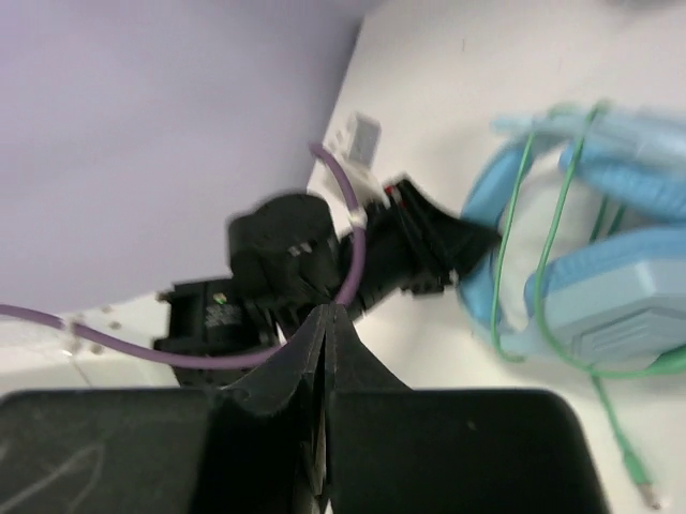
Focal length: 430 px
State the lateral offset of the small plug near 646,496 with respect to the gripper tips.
19.1 centimetres to the right

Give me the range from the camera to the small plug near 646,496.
around 25.9 centimetres

